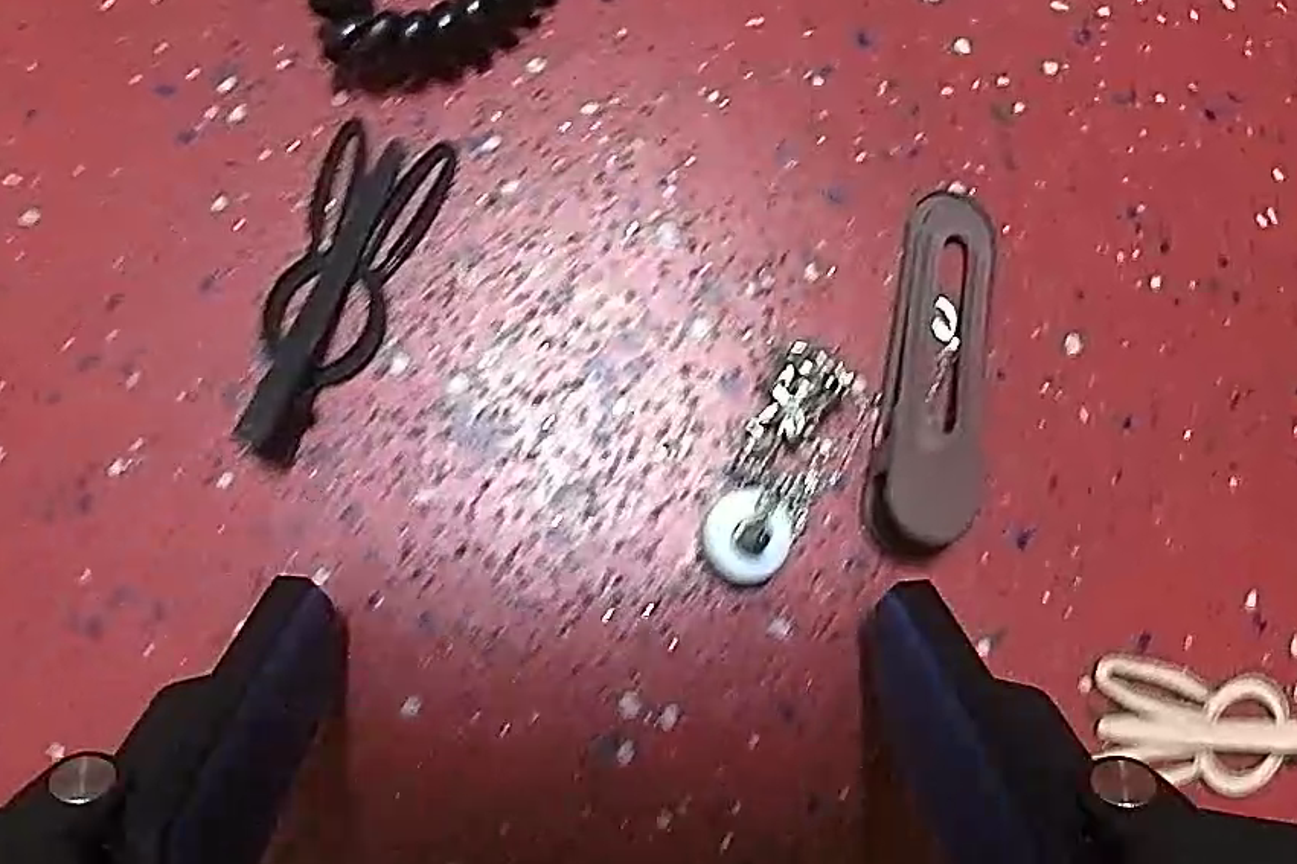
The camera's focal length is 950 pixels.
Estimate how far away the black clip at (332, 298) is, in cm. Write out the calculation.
Physical size ~ 5.3 cm
Opposite edges: (264, 456), (399, 144)
Apparent size = sqrt((399 - 264)**2 + (456 - 144)**2) = 340 px
Distance from the camera = focal length * physical size / apparent size = 950 * 5.3 / 340 = 14.8 cm
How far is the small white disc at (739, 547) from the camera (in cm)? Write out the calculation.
Physical size ~ 1.3 cm
Opposite edges: (718, 575), (774, 501)
Apparent size = sqrt((774 - 718)**2 + (575 - 501)**2) = 93 px
Distance from the camera = focal length * physical size / apparent size = 950 * 1.3 / 93 = 13.3 cm
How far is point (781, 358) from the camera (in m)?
0.14
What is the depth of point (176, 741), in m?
0.07
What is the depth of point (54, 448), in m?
0.13
